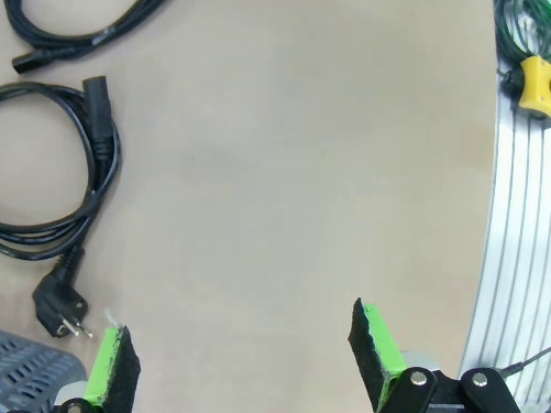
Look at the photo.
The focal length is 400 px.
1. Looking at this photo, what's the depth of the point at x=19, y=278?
I'd say 26.9 cm.
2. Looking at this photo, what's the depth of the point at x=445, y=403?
I'd say 8.9 cm.
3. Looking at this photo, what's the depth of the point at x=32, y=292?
I'd say 27.0 cm.
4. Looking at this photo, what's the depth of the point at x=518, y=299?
I'd say 47.0 cm.
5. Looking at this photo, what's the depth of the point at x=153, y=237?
I'd say 28.4 cm.
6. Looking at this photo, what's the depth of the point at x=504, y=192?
I'd say 47.6 cm.
